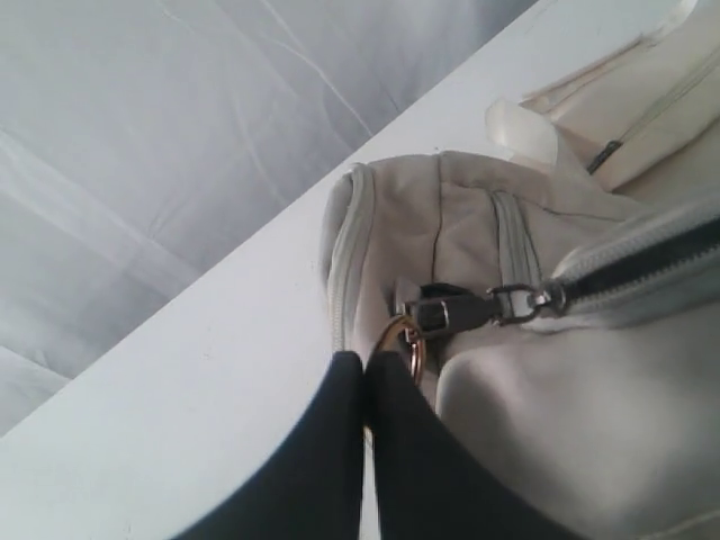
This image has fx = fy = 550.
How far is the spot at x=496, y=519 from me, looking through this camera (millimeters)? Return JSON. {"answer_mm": 62}
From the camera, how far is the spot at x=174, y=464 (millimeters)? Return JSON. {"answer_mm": 505}
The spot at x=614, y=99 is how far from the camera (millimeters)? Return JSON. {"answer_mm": 419}
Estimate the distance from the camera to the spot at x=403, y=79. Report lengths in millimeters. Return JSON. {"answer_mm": 749}
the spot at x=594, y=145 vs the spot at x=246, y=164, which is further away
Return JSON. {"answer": "spot at x=246, y=164"}
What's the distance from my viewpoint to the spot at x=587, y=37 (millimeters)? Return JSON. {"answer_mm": 555}
